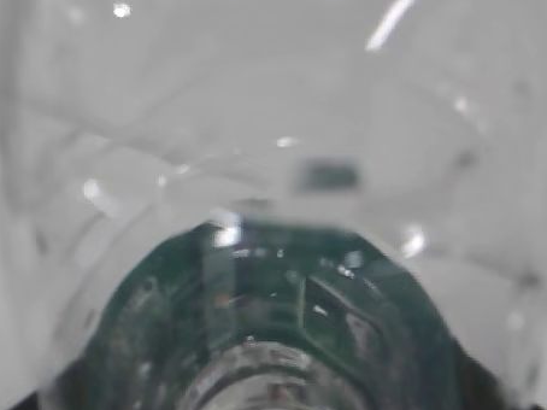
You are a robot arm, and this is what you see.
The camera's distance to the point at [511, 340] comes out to 48.7cm.
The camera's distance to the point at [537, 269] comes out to 50.4cm.
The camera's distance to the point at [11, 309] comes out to 48.2cm.
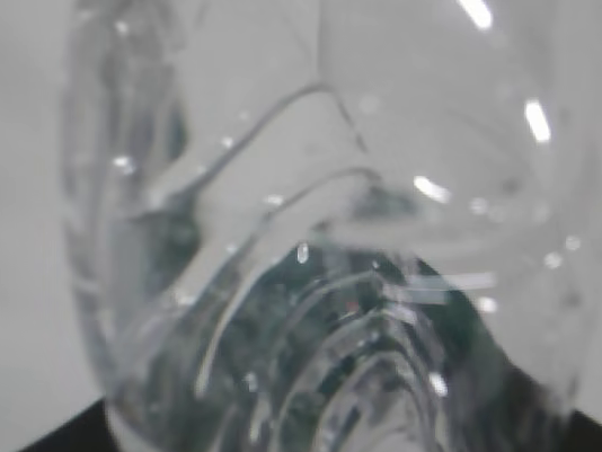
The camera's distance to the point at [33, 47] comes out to 34.5cm.
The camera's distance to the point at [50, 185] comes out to 34.3cm.
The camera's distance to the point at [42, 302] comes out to 32.8cm.
